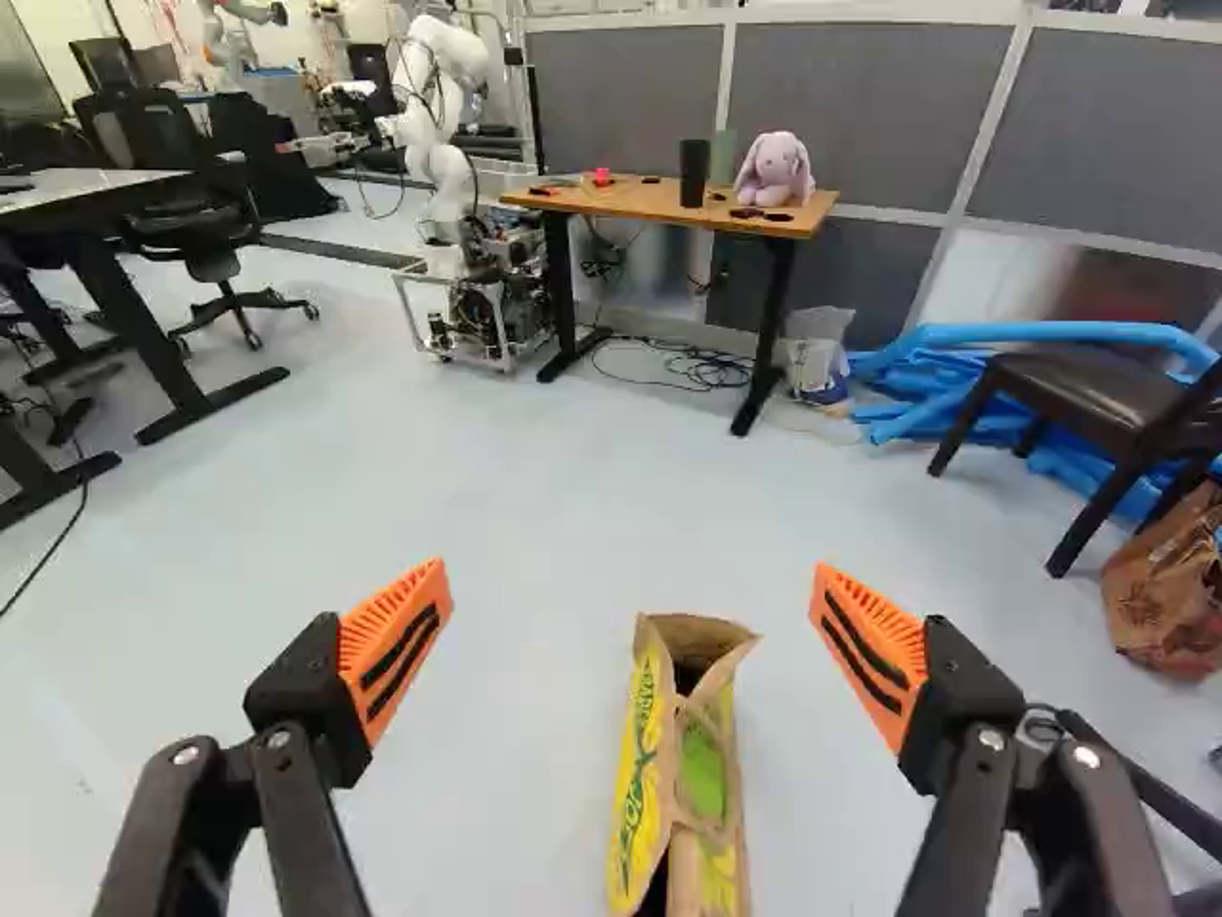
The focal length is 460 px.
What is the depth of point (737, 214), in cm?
124.7
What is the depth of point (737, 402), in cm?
176.3
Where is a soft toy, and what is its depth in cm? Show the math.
Pixel: (774, 176)
Edges: (741, 169), (810, 169)
Apparent size = 810 − 741 = 69 px
Real size ≈ 19.8 cm
Depth = focal length × real size ÷ apparent size = 460 × 19.8 ÷ 69 = 132.0 cm
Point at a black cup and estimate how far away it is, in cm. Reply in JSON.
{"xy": [694, 151], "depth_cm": 125.3}
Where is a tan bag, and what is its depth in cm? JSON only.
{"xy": [1142, 581], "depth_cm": 102.8}
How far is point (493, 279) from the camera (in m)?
1.640
